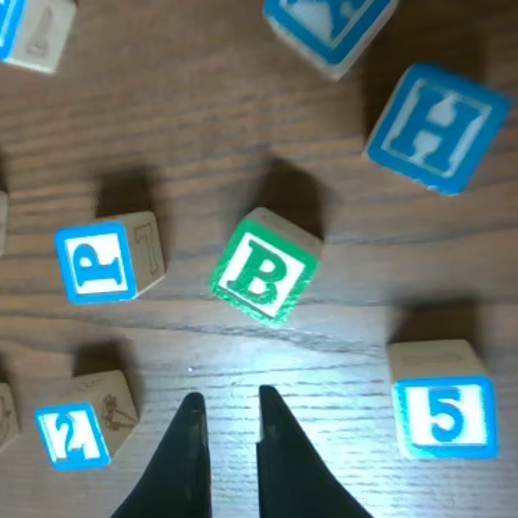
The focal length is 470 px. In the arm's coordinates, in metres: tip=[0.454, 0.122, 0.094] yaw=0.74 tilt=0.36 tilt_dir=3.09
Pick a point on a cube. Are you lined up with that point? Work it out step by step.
Cube: at (269, 261)
Where the gripper would land: (272, 322)
Error right in the image ≈ 0.000 m
Error up in the image ≈ 0.022 m
Image right, in the arm's axes = (cos(yaw), sin(yaw)) = (cos(0.74), sin(0.74)) = (0.738, 0.674)
Image up, in the arm's axes = (-sin(yaw), cos(yaw)) = (-0.674, 0.738)
Move = error right × image right + error up × image up = 0.000 × (0.738, 0.674) + 0.022 × (-0.674, 0.738) = (-0.015, 0.016) m
New position = tip + move = (0.454, 0.122) + (-0.015, 0.016) = (0.439, 0.138) m
Distance to move = √((-0.015)² + 0.016²) = 0.022 m
Lined up (within 0.02 m)? 0.022 ≥ 0.02, so no
